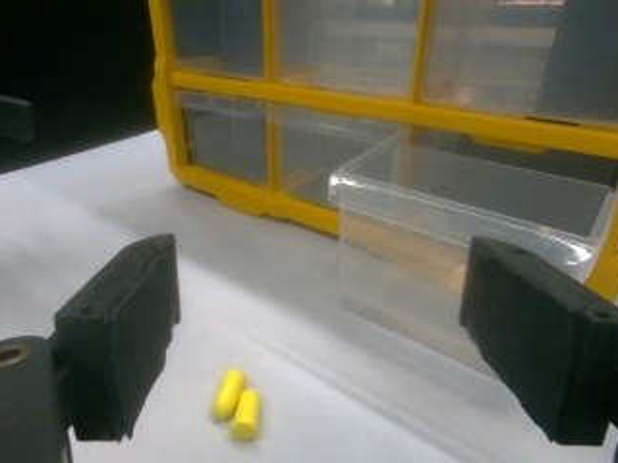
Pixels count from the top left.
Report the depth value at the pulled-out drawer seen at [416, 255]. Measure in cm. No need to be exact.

21 centimeters

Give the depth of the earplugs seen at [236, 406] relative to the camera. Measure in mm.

204 millimeters

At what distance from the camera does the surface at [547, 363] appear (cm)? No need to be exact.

8 centimeters

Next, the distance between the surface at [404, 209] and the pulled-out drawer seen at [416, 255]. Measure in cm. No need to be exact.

3 centimeters

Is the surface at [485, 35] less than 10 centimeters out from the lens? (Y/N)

N

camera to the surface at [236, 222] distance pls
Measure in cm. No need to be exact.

38 centimeters

